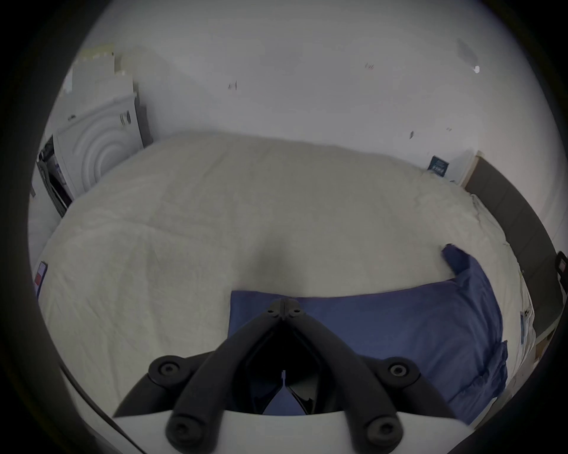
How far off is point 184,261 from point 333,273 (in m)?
0.233

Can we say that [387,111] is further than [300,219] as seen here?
Yes

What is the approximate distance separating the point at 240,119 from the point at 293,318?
0.929 meters

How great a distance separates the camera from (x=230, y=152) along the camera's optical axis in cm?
54.0

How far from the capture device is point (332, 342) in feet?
0.198

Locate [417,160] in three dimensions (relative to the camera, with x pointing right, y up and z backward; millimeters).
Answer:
(809, 409, -755)

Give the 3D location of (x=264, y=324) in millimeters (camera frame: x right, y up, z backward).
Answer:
(-10, -50, -77)

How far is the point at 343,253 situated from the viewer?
0.271 metres

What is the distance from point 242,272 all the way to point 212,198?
19.2 centimetres

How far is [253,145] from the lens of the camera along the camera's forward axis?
61.1 centimetres

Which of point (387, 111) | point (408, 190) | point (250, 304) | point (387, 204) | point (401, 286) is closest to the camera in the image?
point (250, 304)

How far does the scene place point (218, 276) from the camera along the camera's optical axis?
221 millimetres

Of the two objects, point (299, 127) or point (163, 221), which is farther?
point (299, 127)

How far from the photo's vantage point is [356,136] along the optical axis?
2.436 feet

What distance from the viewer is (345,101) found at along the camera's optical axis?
0.626m

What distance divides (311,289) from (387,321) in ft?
0.421

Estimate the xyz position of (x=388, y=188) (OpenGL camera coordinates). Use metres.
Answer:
(0.342, 0.129, -0.472)

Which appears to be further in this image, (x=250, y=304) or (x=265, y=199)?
(x=265, y=199)

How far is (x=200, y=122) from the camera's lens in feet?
2.450

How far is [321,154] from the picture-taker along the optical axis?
615 mm

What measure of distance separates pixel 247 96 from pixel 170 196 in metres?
0.663

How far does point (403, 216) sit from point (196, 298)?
480 mm

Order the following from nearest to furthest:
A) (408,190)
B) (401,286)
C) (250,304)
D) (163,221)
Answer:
(250,304)
(401,286)
(163,221)
(408,190)
